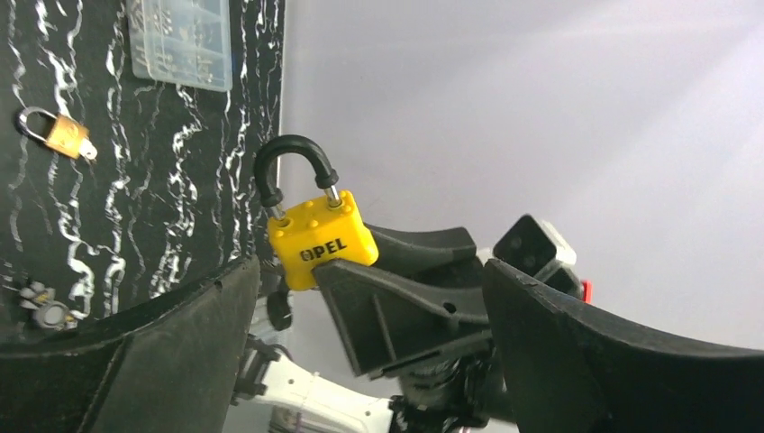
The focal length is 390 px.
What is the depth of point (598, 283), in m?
0.640
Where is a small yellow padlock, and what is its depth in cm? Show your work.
Pixel: (319, 234)
Edges: (281, 136), (329, 260)
Span in the image = √((329 − 281)² + (260 − 136)²) = 133 px
Actual span ≈ 6.2 cm
Distance from the camera = focal length × actual span ÷ span in the image = 390 × 6.2 ÷ 133 = 18.2 cm
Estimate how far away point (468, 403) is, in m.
0.294
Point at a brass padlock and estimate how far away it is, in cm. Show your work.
Pixel: (68, 140)
Edges: (51, 148), (67, 116)
Span in the image = √((67 − 51)² + (148 − 116)²) = 36 px
Actual span ≈ 3.6 cm
Distance from the camera = focal length × actual span ÷ span in the image = 390 × 3.6 ÷ 36 = 39.0 cm
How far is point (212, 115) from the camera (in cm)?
60.4
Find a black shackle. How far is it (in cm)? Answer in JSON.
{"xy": [298, 144], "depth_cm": 16.9}
